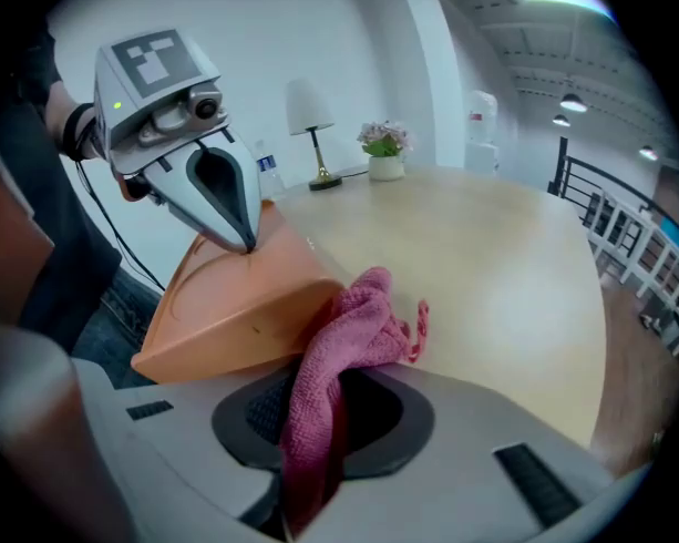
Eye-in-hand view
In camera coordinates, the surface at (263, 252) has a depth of 12.9 cm.
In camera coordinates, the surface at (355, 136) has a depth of 80.0 cm.
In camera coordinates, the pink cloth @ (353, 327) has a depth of 8.2 cm.
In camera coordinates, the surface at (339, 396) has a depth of 7.2 cm.
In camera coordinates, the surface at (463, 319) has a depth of 12.6 cm.
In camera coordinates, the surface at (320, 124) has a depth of 41.4 cm.
